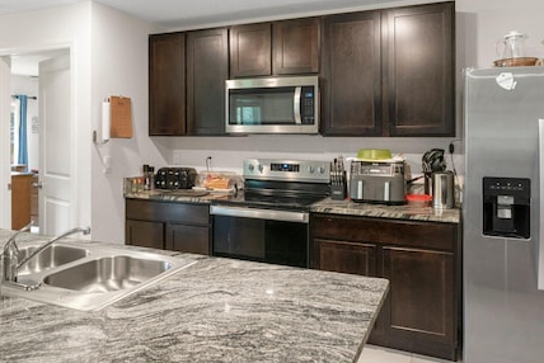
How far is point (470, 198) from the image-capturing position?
2.35 m

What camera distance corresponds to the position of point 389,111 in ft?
9.84

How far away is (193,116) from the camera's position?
3.62m

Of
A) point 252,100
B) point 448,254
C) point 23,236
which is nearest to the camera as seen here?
point 23,236

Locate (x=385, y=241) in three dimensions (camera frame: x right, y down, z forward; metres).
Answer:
(0.71, 0.37, 2.72)

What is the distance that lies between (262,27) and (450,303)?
7.76 ft

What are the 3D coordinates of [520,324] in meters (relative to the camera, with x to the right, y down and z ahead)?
(1.30, 0.74, 2.32)

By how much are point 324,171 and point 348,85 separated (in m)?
0.71

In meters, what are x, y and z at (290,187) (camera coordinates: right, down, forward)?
(0.15, 0.04, 3.52)

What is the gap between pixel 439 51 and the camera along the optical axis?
2.83 metres

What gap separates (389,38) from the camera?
2933mm

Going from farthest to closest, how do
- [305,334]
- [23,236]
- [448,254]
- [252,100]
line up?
[252,100] > [448,254] > [23,236] > [305,334]

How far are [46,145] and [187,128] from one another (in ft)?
4.17

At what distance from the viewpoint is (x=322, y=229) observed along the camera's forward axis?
9.42 ft

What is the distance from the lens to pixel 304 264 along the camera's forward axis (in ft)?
9.60

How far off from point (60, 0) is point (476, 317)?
3.50 metres

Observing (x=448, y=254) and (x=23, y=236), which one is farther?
(x=448, y=254)

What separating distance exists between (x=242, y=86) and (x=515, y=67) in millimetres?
1896

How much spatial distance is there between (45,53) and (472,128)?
3216 mm

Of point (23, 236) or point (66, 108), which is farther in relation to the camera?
point (66, 108)

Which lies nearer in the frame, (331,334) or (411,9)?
(331,334)

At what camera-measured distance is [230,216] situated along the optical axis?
314 cm

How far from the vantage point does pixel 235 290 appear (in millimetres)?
1385
